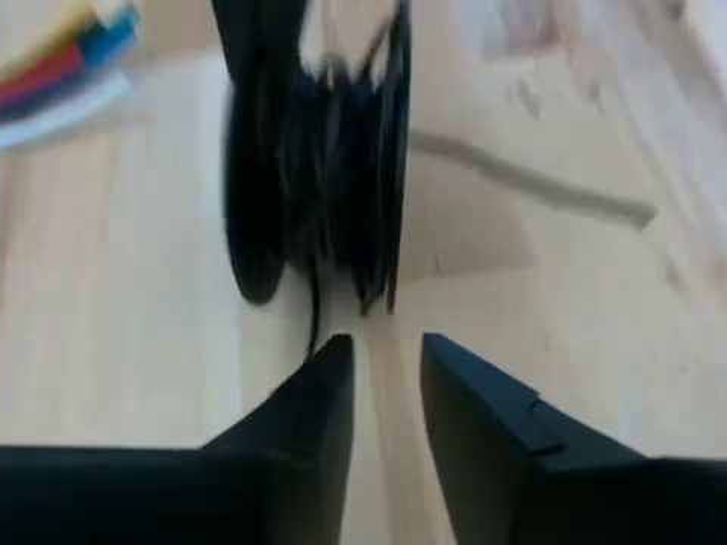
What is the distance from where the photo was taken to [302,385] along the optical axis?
7.7cm

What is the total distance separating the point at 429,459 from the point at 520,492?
7.0cm

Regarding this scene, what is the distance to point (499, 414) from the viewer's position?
68 millimetres

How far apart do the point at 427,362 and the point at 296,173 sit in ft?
0.168

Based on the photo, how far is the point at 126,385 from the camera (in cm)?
13.0

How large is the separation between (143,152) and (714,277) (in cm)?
18.1

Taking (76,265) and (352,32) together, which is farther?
(352,32)

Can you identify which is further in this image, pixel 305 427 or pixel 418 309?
pixel 418 309

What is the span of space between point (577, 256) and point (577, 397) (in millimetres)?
41

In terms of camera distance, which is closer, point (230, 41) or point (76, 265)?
point (230, 41)

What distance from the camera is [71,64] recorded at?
0.168m

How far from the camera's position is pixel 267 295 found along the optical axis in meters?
0.135

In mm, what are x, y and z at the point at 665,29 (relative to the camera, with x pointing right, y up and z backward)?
(110, 89, -186)

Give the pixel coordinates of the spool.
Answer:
(314, 167)

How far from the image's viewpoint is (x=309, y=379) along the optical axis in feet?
0.262

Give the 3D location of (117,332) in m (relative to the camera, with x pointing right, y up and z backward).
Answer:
(-0.071, -0.017, -0.137)

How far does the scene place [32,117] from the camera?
167mm

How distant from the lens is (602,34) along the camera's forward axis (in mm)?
186
